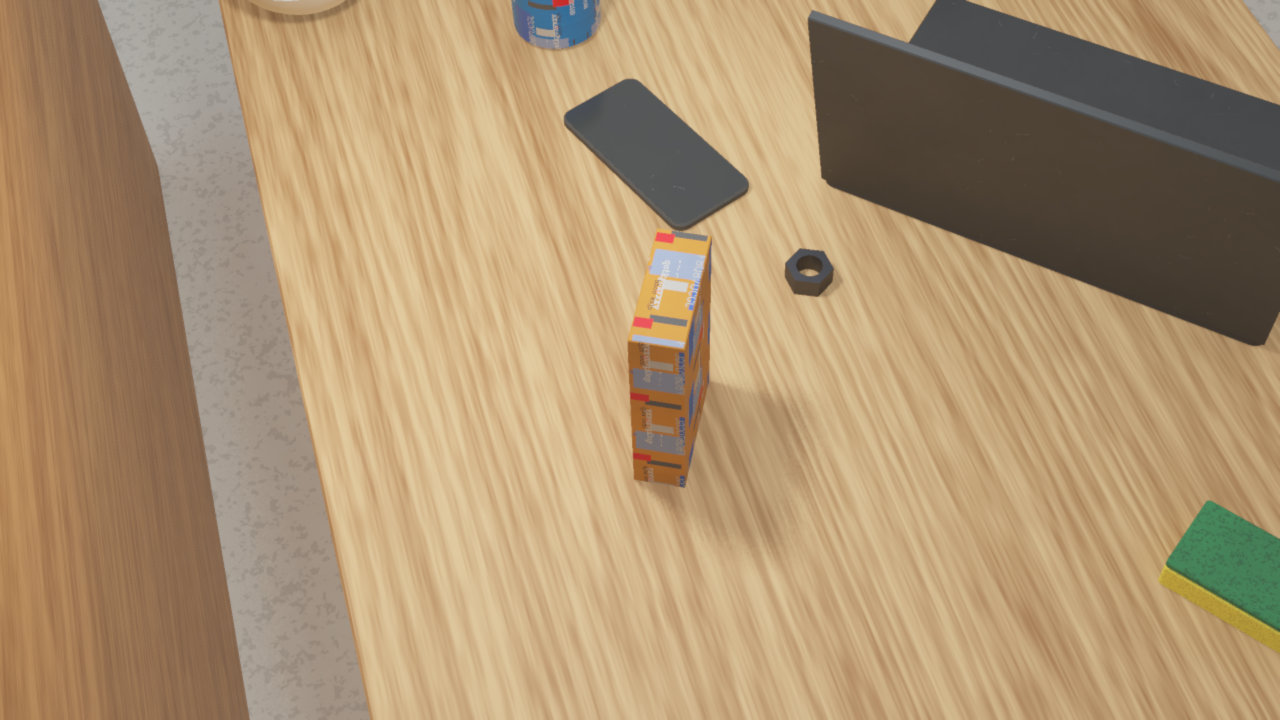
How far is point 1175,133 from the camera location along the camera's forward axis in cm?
138.1

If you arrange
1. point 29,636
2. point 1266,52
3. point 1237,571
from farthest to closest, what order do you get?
point 1266,52, point 1237,571, point 29,636

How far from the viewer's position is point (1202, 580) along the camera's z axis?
112.2cm

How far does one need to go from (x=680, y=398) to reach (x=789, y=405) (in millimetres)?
152

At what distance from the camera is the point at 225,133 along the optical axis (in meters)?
2.304

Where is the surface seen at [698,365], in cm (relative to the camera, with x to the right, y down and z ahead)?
(4.0, 0.4, 117.0)

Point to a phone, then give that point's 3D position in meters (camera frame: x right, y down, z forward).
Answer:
[656,154], at (0.013, -0.165, 1.385)

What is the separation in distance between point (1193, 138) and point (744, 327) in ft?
1.328

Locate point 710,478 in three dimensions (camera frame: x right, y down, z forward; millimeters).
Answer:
(50, 83, 1211)

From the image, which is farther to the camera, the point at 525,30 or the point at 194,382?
the point at 194,382

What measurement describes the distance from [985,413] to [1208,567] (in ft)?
0.632

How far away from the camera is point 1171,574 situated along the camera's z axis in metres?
1.136

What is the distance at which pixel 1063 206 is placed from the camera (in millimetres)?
1222

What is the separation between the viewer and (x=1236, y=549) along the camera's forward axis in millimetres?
1135

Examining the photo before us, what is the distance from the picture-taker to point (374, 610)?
1155 millimetres

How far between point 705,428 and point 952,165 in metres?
0.262

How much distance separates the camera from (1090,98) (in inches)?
55.35

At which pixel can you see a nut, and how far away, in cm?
[810, 263], 131.5 cm

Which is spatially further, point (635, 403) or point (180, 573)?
point (180, 573)
